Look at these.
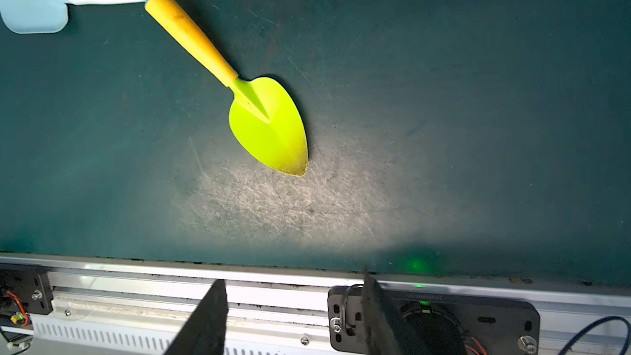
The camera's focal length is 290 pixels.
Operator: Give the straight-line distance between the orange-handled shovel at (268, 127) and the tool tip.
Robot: about 21.2 cm
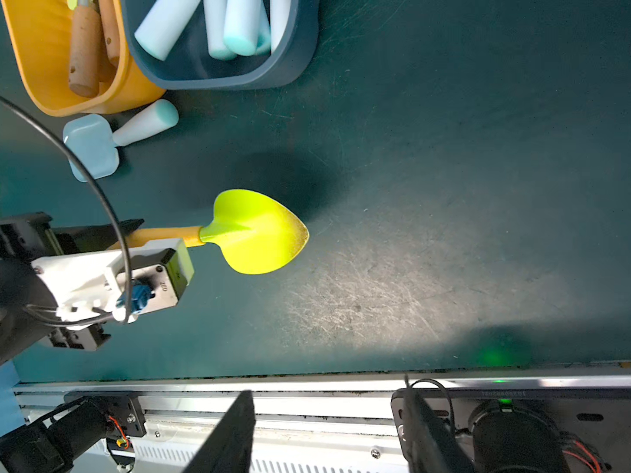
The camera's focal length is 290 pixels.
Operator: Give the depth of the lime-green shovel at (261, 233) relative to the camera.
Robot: about 23.3 cm
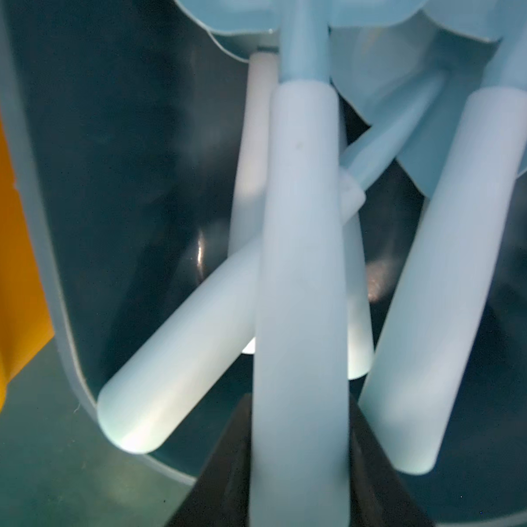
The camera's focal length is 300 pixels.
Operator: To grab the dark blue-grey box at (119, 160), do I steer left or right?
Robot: left
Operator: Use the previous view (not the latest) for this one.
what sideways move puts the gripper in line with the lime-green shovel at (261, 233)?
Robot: 5.4 cm to the left
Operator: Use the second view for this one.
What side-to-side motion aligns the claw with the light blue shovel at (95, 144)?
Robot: 29.2 cm to the left
